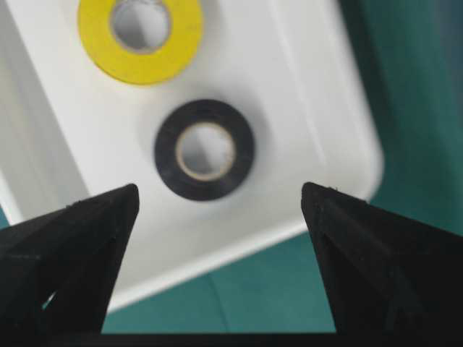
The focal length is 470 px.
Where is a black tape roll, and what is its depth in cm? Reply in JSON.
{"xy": [215, 112], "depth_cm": 29.5}
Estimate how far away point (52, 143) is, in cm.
30.0
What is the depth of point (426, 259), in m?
0.087
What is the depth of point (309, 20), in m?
0.292
